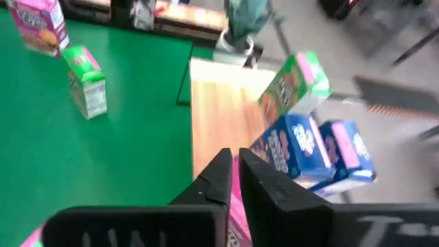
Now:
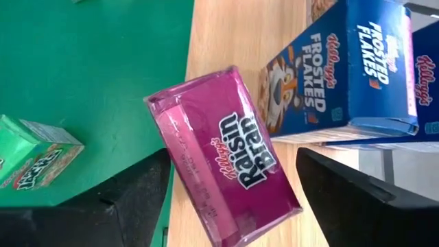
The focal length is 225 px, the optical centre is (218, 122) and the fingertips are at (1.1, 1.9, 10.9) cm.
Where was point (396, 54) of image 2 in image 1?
[313, 139]
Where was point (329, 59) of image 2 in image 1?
[283, 144]
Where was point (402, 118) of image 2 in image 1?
[324, 169]
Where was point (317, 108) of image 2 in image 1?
[283, 170]
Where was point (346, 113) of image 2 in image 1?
[298, 170]
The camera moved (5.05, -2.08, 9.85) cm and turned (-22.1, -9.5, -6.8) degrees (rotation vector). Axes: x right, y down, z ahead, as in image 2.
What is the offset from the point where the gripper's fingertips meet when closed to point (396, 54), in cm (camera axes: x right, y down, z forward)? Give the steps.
Same point in image 1: (313, 139)
Lens distortion: small
Without the rotation = (313, 139) rotated by (22.1, 9.5, 6.8) degrees = (368, 63)
Parallax in x = 368 - 396 = -28 px
Pixels from centre = 368 - 218 = 150 px
Depth = (focal length × move right - pixels from centre × move ahead) / parallax = (225 × 5.05 - 150 × 9.85) / (-28) = (1136.25 - 1477.5) / (-28) = -341.25 / (-28) = 12.2 cm
Right of the camera ≈ 9.9 cm
Down from the camera ≈ -3.7 cm
From the fingertips = (right, down, depth) - fingertips = (9.9, -3.7, 12.2) - (1.1, 1.9, 10.9) = (8.8, -5.6, 1.3) cm
If I closed now, would that point be between the fingertips? no
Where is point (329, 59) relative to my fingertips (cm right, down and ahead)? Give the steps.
Same point in image 1: (283, 144)
Lens distortion: small
Without the rotation = (283, 144) rotated by (22.1, 9.5, 6.8) degrees = (331, 65)
Parallax in y = 65 - 59 = 6 px, too small to triangulate
Estimated depth ≈ 12.5 cm
Right of the camera = (x - centre x) × depth / focal length = (329 - 218) × 12.5 / 225 = 6.2 cm
Down from the camera = (y - centre y) × depth / focal length = (59 - 122) × 12.5 / 225 = -3.5 cm
From the fingertips = (right, down, depth) - fingertips = (6.2, -3.5, 12.5) - (1.1, 1.9, 10.9) = (5.1, -5.4, 1.6) cm
If I closed now, would that point be between the fingertips? no
